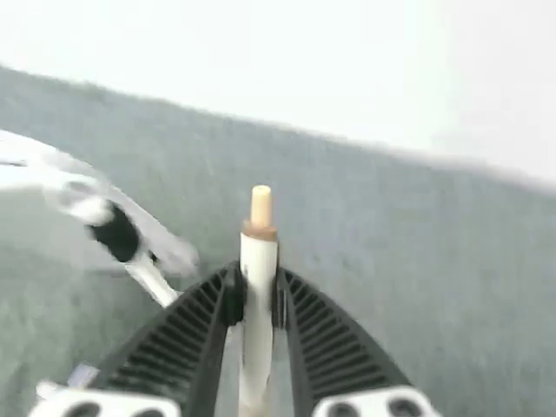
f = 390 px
What's the z-distance of the spot at pixel x=55, y=16 from the camera (cm)? No need to be exact. Just the number.
52
Not the pixel distance, the real one: how far is the spot at pixel x=50, y=141 from the spot at pixel x=337, y=218 (cm)? No need to be exact. Just the number.
40
Need depth of the spot at pixel x=50, y=141 from the camera. (Unit: cm) No need to be exact. Just the number.
53
How much distance separates the camera from the spot at pixel x=505, y=139 (cm)? No need to be exact. Just the number.
48
Tell me the distance from the viewpoint to the spot at pixel x=481, y=360. (Unit: cm) No need to be exact. Just the number.
32
